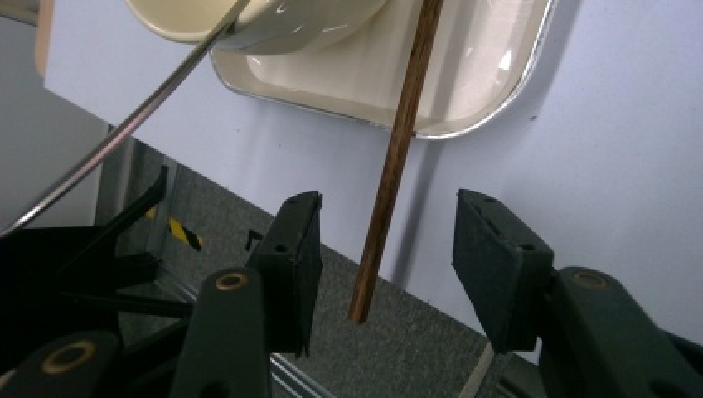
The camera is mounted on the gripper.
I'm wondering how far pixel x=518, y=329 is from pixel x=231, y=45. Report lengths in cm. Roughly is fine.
11 cm
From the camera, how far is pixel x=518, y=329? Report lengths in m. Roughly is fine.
0.07 m
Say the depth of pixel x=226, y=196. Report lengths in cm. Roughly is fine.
109 cm
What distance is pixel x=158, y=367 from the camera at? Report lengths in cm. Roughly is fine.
6 cm
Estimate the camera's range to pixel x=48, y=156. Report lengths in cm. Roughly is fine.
115 cm
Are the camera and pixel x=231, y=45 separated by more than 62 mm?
Yep
